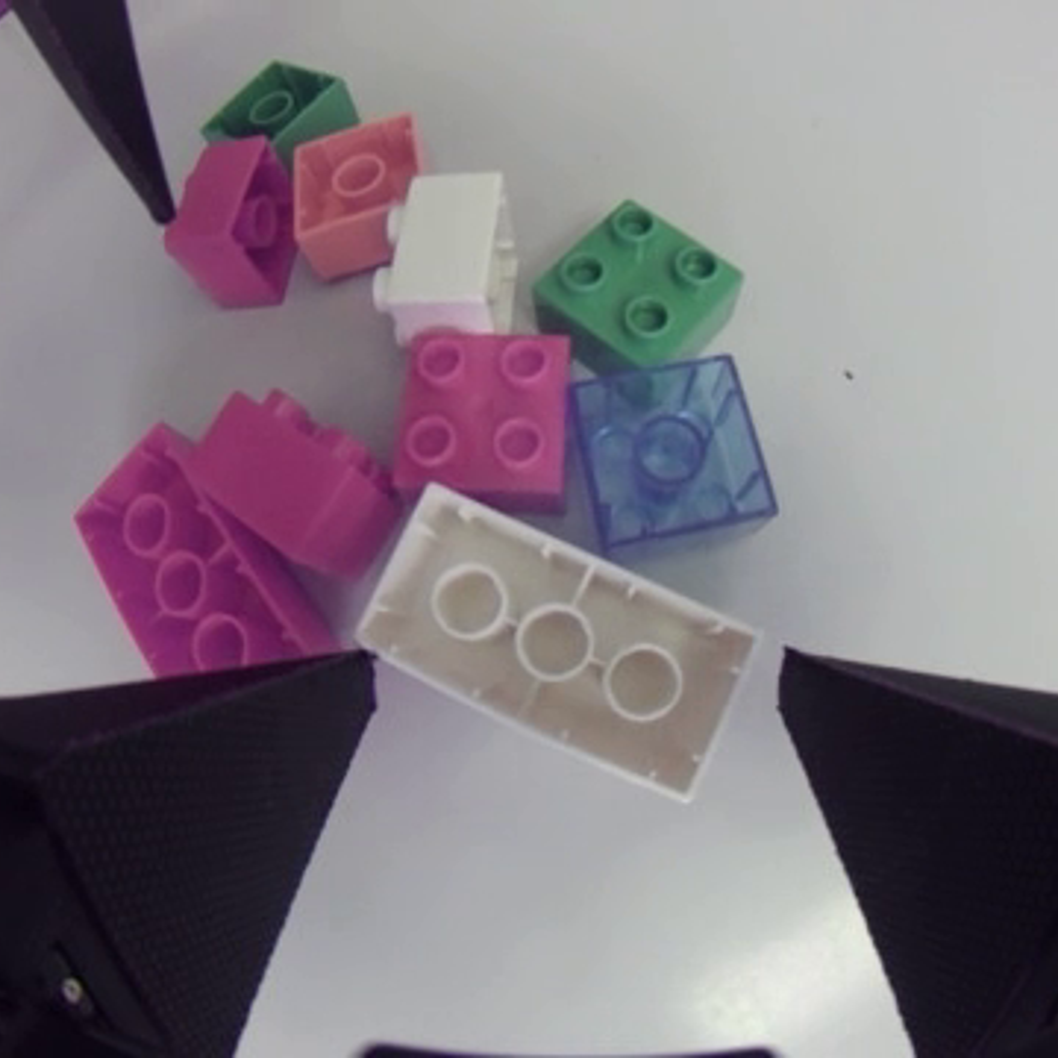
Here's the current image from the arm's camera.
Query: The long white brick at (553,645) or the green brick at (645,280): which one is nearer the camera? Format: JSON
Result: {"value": "long white brick"}
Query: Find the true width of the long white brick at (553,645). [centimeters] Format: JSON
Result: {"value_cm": 3.0}
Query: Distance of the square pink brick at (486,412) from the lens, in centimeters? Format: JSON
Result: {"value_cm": 11.9}
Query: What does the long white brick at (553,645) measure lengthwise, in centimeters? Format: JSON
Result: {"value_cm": 6.2}
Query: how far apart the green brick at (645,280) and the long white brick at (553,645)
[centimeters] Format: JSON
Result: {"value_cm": 7.3}
